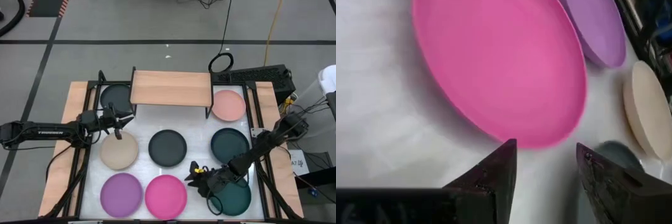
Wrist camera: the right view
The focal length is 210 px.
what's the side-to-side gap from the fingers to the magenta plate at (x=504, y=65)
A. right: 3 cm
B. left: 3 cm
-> B.
